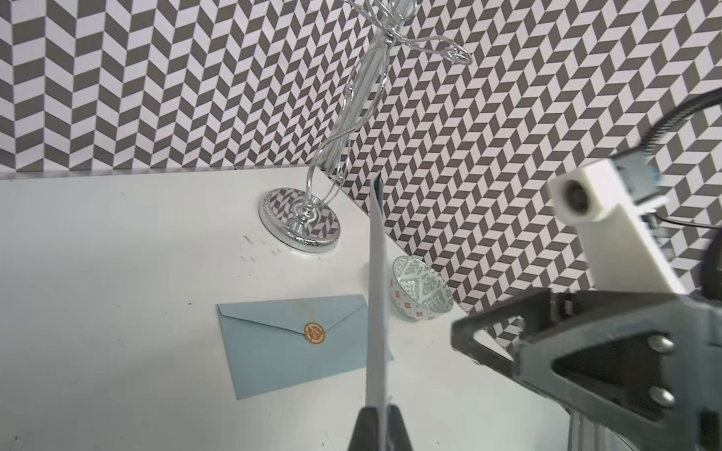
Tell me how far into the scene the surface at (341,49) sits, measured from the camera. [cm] 66.0 centimetres
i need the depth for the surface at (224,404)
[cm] 32.6 centimetres
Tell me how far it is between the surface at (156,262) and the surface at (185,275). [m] 0.037 metres
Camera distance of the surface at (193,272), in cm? 42.1 centimetres
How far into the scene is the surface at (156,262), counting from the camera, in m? 0.406 metres
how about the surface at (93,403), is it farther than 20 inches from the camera No
